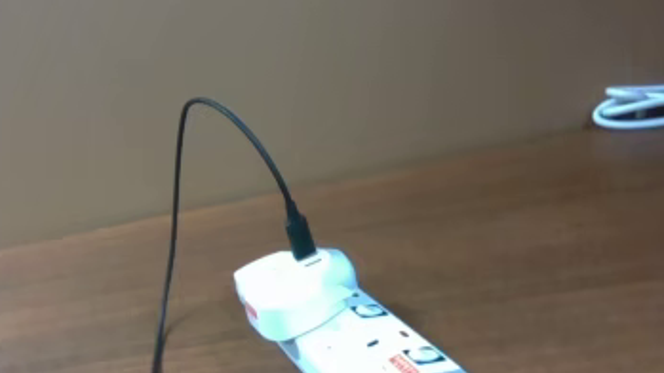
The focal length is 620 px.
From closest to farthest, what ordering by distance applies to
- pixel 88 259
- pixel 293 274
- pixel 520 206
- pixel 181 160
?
pixel 293 274
pixel 520 206
pixel 88 259
pixel 181 160

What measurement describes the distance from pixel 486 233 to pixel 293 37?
0.251 m

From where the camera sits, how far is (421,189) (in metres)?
0.589

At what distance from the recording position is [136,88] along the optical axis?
0.587 metres

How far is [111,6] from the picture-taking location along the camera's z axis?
0.554 metres

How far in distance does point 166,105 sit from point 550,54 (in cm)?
37.2

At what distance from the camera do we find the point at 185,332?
0.439 metres

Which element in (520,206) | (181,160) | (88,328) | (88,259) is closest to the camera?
(88,328)

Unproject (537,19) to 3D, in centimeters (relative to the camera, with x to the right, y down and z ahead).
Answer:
(18.7, -15.4, 61.5)

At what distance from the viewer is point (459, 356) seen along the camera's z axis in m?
0.376

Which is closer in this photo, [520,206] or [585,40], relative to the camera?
[520,206]

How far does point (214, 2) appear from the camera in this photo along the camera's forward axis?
56.6cm

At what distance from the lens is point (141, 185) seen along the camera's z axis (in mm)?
626

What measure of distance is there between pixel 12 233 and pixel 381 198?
1.296 ft

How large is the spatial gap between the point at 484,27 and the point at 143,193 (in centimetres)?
37.2

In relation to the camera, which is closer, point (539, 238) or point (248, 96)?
point (539, 238)

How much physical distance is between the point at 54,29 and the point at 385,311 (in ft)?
1.326

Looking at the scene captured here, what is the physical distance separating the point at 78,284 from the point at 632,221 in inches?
17.75

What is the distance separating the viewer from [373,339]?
1.184 feet

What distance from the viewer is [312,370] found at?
35.8 centimetres

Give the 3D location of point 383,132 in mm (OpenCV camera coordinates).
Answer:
(49, -54, 640)

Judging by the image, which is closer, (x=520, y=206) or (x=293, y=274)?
(x=293, y=274)

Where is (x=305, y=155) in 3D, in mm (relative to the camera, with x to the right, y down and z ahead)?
(-29, -32, 638)
